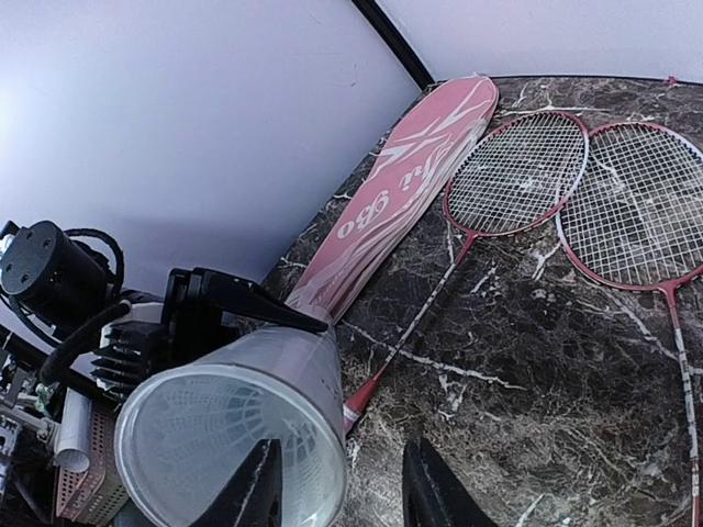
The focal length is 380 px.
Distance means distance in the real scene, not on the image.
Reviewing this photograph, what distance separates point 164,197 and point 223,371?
0.623 meters

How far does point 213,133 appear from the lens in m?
0.641

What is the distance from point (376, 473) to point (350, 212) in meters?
0.410

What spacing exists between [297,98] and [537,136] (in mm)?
462

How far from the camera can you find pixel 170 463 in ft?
0.349

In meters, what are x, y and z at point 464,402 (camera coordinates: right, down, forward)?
(0.117, 0.132, 0.330)

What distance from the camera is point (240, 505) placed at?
0.204 feet

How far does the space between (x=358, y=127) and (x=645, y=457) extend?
0.763 m

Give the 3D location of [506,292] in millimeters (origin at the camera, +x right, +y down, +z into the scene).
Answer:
(174, 30, 369)

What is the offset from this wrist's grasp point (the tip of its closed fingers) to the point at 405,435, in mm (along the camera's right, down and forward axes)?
(65, 120, 255)

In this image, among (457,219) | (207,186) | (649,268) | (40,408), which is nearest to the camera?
(649,268)

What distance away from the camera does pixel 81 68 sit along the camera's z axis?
482 millimetres

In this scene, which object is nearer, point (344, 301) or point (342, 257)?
point (344, 301)

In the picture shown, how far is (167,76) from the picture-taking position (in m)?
0.566

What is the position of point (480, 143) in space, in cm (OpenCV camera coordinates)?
(21.3, -18.5, 53.1)

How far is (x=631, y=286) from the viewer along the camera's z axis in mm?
268

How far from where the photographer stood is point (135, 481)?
0.302 feet

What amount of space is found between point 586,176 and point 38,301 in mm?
526

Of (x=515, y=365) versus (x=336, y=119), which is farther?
(x=336, y=119)

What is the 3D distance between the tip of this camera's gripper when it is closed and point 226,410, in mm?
57

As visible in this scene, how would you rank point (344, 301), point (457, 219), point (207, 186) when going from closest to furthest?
point (457, 219) < point (344, 301) < point (207, 186)

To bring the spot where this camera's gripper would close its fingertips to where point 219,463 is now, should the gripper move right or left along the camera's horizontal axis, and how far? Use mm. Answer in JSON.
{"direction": "left", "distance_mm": 46}

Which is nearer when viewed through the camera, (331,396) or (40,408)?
(331,396)

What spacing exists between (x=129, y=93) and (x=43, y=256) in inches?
19.50

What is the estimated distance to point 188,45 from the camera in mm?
565

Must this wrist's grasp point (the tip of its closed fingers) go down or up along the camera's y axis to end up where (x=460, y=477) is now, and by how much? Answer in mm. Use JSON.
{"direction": "down", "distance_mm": 137}

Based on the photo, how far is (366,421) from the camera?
1.279ft
